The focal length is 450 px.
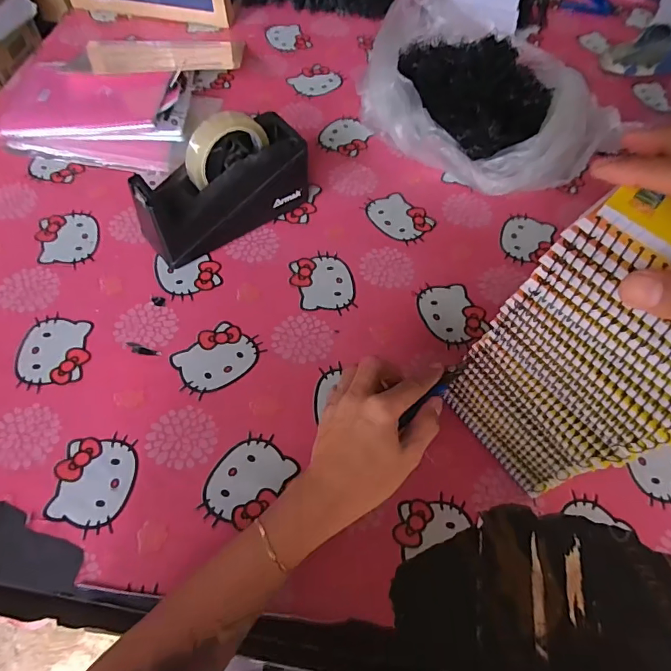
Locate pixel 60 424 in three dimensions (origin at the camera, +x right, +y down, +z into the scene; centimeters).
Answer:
(-27.1, 8.9, 44.4)

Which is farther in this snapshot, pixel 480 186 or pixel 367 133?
pixel 367 133

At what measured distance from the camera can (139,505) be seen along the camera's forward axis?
0.408 metres

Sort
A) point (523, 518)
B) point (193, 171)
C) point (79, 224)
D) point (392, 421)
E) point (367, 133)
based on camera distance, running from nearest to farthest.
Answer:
point (392, 421), point (523, 518), point (193, 171), point (79, 224), point (367, 133)

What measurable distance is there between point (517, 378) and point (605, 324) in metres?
0.111

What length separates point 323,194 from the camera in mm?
621

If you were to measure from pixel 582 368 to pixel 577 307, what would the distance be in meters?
0.050

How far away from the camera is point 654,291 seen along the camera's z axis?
201 millimetres

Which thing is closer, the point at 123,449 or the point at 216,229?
the point at 123,449

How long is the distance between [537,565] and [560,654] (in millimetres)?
68

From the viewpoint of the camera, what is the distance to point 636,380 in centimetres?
26.1

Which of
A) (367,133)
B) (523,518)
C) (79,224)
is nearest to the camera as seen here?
(523,518)

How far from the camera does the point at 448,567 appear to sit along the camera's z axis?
391 mm

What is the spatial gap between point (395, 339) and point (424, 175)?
27.8 cm

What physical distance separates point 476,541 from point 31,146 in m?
0.768

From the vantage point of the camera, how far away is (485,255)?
22.52 inches

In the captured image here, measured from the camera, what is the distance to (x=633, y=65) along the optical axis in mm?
780

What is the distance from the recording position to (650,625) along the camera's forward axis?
1.222 ft

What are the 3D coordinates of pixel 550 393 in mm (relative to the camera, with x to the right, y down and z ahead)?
(162, 44, 336)

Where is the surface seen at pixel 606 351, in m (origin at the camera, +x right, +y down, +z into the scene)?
(0.161, 0.010, 0.266)

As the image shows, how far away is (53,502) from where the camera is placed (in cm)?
40.4

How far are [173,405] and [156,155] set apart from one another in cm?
41.1
